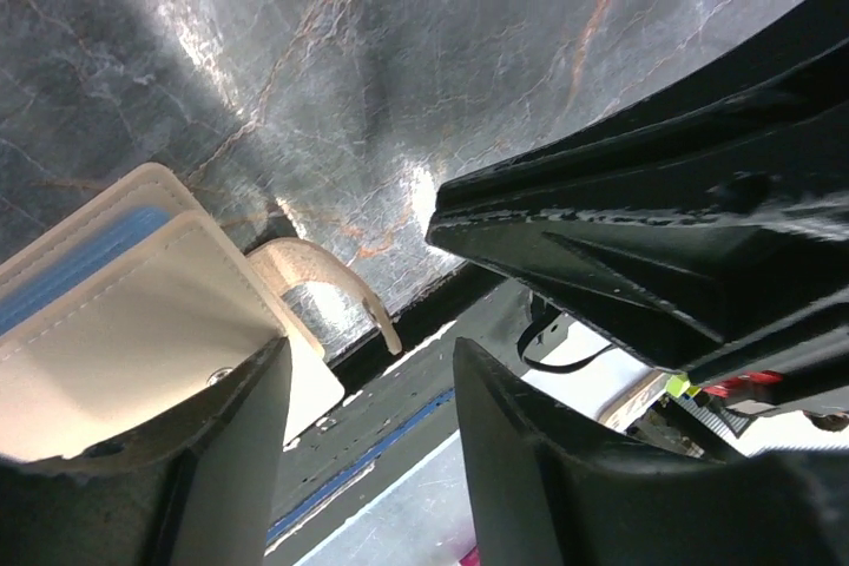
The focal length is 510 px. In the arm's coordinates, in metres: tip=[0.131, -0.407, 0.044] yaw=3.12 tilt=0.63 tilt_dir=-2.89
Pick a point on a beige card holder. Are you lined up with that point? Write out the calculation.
Beige card holder: at (163, 321)
Going straight down, the gripper lands at: (309, 280)
Error right in the image ≈ -0.049 m
Error up in the image ≈ 0.028 m (measured in the arm's xy plane; from this camera angle, the point appears below the landing spot)
Image right, in the arm's axes = (cos(yaw), sin(yaw)) = (cos(3.12), sin(3.12)) = (-1.000, 0.022)
Image up, in the arm's axes = (-sin(yaw), cos(yaw)) = (-0.022, -1.000)
Move = error right × image right + error up × image up = -0.049 × (-1.000, 0.022) + 0.028 × (-0.022, -1.000) = (0.048, -0.029) m
New position = tip + move = (0.131, -0.407) + (0.048, -0.029) = (0.179, -0.436) m
Length of the move = √(0.048² + (-0.029)²) = 0.056 m
Lined up (within 0.02 m)? 0.056 ≥ 0.02, so no
